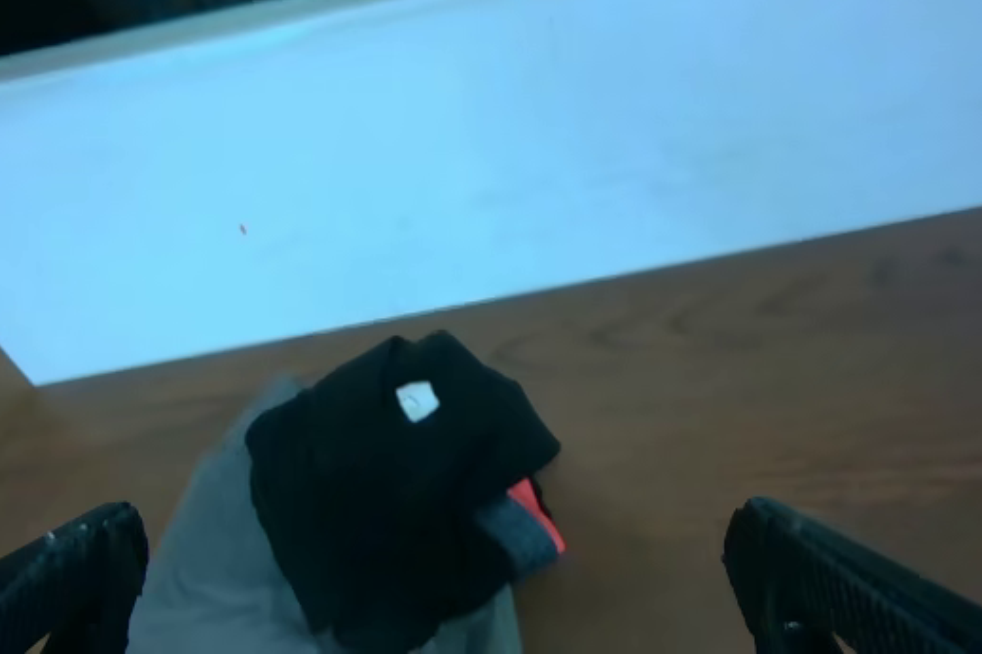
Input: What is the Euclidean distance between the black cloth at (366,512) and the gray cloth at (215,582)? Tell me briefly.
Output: About 13.4 centimetres.
